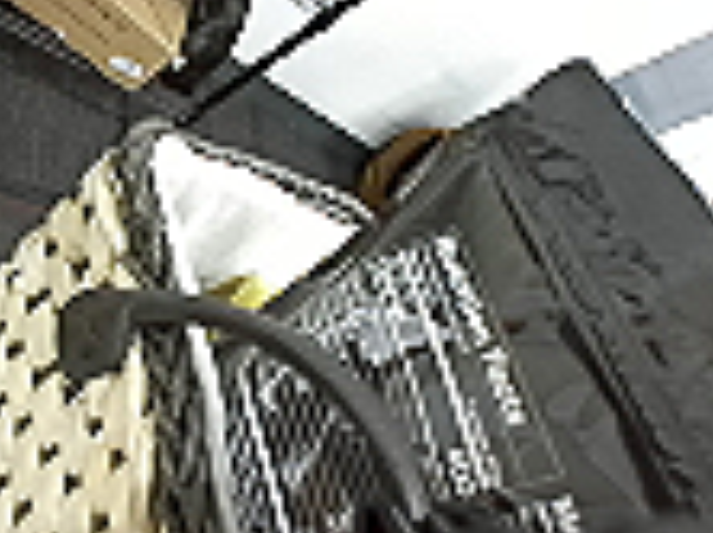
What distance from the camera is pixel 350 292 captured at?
21.1 centimetres

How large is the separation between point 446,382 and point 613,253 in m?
0.064

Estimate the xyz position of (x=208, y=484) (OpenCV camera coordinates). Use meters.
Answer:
(-0.042, 0.062, 0.159)

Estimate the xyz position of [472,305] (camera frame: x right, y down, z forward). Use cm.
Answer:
(3.8, 1.3, 19.5)

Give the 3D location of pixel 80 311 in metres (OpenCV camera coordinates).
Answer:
(-0.093, 0.015, 0.185)

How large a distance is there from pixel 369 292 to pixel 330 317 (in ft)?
0.055

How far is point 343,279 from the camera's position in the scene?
214 millimetres

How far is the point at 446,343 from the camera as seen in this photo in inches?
7.60

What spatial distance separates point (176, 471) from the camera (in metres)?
0.164

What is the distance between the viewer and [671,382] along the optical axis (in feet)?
0.543

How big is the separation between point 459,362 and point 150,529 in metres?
0.107

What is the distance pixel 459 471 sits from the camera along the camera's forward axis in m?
0.174

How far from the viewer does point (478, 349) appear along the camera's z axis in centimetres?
18.8

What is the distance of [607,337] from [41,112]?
565 millimetres

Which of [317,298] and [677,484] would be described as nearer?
[677,484]

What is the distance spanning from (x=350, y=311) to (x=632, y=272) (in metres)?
0.090

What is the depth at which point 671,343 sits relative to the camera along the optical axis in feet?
0.555

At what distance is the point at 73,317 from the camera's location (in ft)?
0.613

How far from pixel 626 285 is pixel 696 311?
0.019 metres
